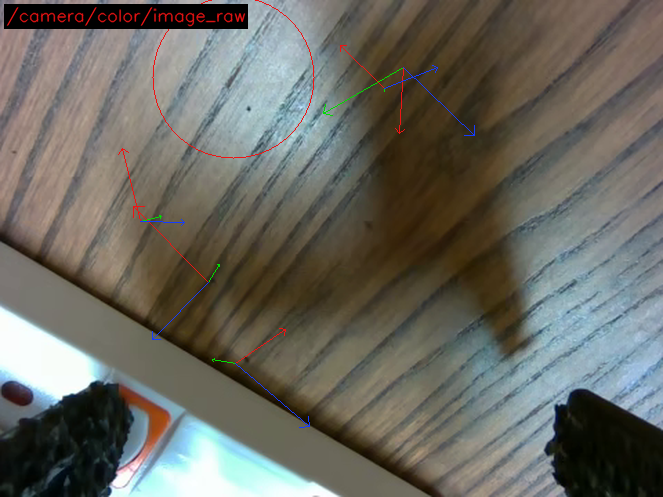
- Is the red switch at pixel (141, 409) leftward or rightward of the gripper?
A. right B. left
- B
